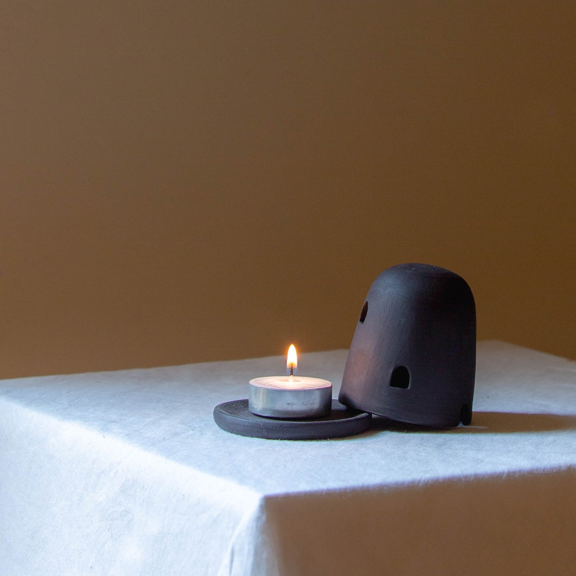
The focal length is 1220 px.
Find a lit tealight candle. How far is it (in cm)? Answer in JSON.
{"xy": [289, 394], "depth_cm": 55.5}
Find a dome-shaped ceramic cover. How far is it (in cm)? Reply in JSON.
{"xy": [415, 348], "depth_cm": 56.6}
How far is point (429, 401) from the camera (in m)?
0.567
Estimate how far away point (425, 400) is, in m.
0.567
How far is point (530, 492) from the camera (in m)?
0.510
